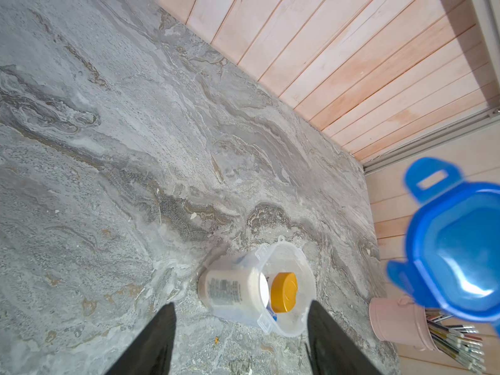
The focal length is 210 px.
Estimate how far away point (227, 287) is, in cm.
22.9
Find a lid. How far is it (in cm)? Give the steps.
Position in the image: (284, 285)
Opposite edges: (270, 292), (296, 292)
Apparent span = 296 - 270 = 26 px
Actual span ~ 2.7 cm
Depth = focal length * actual span / apparent span = 210 * 2.7 / 26 = 21.8 cm
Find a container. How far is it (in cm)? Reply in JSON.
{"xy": [399, 324], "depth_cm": 45.4}
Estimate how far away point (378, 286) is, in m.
0.57
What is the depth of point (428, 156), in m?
0.66
